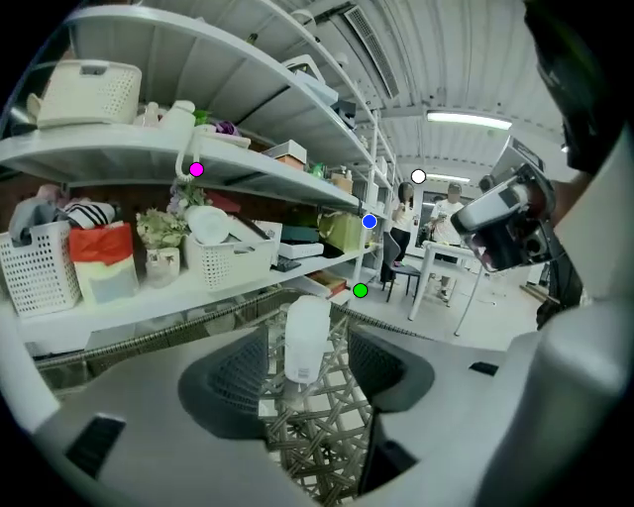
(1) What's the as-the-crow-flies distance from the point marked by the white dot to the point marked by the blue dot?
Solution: 3.89 meters
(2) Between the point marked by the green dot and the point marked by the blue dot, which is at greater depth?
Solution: The point marked by the blue dot
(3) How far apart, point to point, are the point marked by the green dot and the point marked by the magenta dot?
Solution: 1.93 meters
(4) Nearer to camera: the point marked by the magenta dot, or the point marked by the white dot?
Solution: The point marked by the magenta dot
